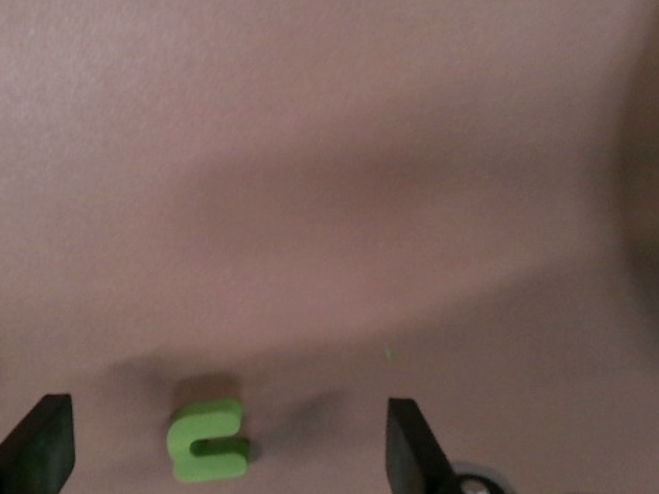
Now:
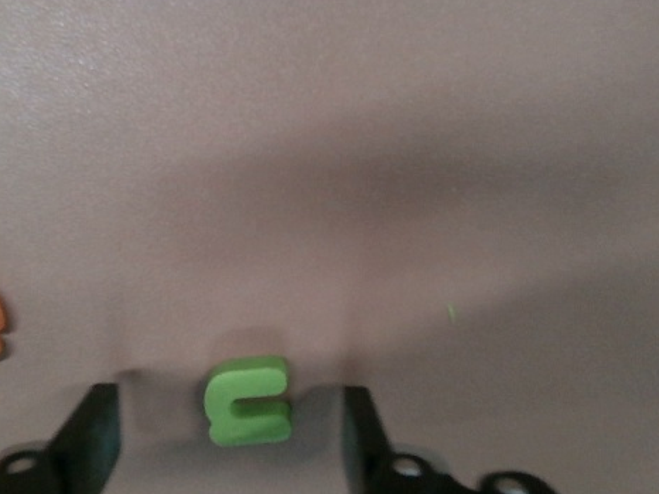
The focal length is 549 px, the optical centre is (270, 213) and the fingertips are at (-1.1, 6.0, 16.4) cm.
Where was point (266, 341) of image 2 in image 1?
[221, 386]
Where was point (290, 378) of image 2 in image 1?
[243, 418]
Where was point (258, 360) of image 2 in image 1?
[213, 404]
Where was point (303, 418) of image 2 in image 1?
[260, 453]
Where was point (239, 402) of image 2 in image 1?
[198, 442]
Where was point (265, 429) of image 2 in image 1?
[222, 466]
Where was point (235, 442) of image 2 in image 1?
[196, 478]
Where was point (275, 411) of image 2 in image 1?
[231, 450]
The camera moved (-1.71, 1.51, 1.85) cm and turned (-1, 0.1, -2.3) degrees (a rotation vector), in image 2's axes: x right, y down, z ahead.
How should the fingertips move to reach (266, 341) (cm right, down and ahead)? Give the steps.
Same point in image 1: (221, 386)
Lens distortion: small
Corrected for the turn = (221, 386) rotated by (1, -0.1, 2.3) degrees = (214, 373)
Disparity in x = 214 - 266 = -52 px
Pixels from centre = 214 - 270 = -56 px
Depth = (focal length · move right - pixels from centre · move ahead) / disparity = (549 · (-1.71) - (-56) · 1.85) / (-52) = (-938.79 - (-103.6)) / (-52) = -835.19 / (-52) = 16.1 cm
Right of the camera = (x - centre x) · depth / focal length = (266 - 270) · 16.1 / 549 = -0.1 cm
Down from the camera = (y - centre y) · depth / focal length = (341 - 213) · 16.1 / 549 = 3.8 cm
From the fingertips = (right, down, depth) - fingertips = (-0.1, 3.8, 16.1) - (-1.1, 6.0, 16.4) = (1.0, -2.2, -0.3) cm
Would closing now pinch that exact spot? no
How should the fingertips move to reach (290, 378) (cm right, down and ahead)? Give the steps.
Same point in image 1: (243, 418)
Lens distortion: small
Corrected for the turn = (243, 418) rotated by (1, -0.1, 2.3) degrees = (234, 406)
Disparity in x = 234 - 290 = -56 px
Pixels from centre = 234 - 270 = -36 px
Depth = (focal length · move right - pixels from centre · move ahead) / disparity = (549 · (-1.71) - (-36) · 1.85) / (-56) = (-938.79 - (-66.6)) / (-56) = -872.19 / (-56) = 15.6 cm
Right of the camera = (x - centre x) · depth / focal length = (290 - 270) · 15.6 / 549 = 0.6 cm
Down from the camera = (y - centre y) · depth / focal length = (378 - 213) · 15.6 / 549 = 4.7 cm
From the fingertips = (right, down, depth) - fingertips = (0.6, 4.7, 15.6) - (-1.1, 6.0, 16.4) = (1.7, -1.3, -0.8) cm
Would closing now pinch that exact spot? maybe
